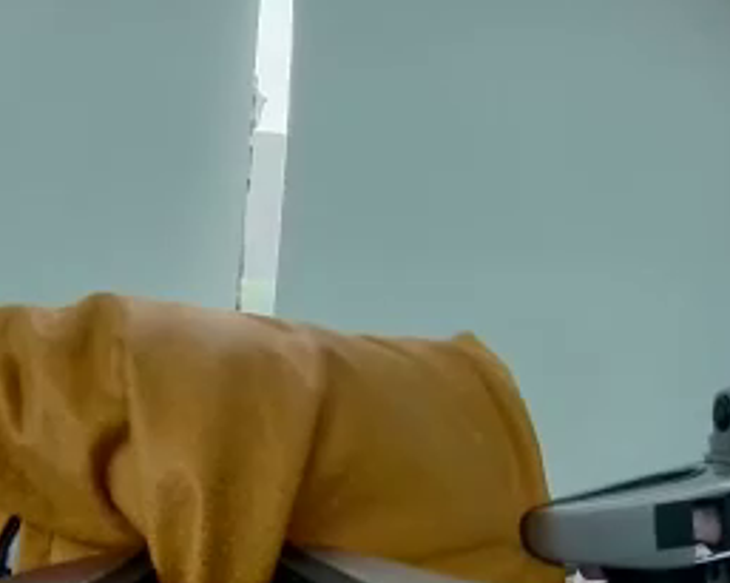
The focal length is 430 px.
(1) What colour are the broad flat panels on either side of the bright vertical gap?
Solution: Greyish blue-green
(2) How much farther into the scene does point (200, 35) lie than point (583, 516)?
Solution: 468 mm.
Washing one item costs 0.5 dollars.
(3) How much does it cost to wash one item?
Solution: Washing one item costs 0.5 dollars.
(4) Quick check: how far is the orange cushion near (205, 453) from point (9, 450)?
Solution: 52 mm.
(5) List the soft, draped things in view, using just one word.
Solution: Fabric
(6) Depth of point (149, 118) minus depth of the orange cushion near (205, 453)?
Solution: 518 mm.
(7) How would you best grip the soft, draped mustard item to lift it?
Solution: Gently pinch a loose fold
